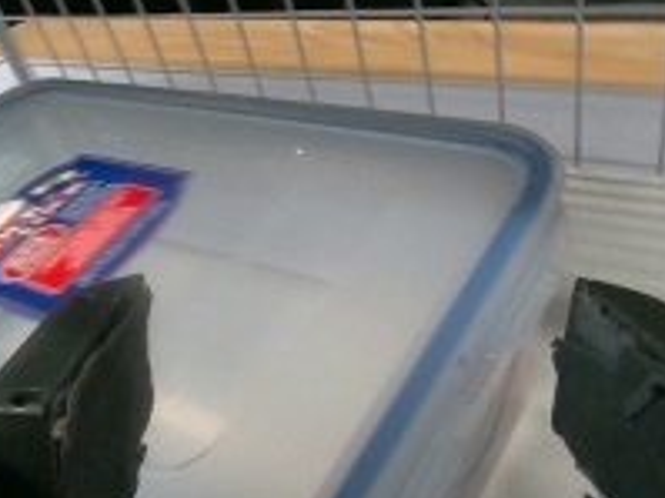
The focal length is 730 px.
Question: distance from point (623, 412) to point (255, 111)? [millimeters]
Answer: about 154 mm

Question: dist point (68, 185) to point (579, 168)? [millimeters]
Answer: about 169 mm

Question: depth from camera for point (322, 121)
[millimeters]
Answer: about 206 mm

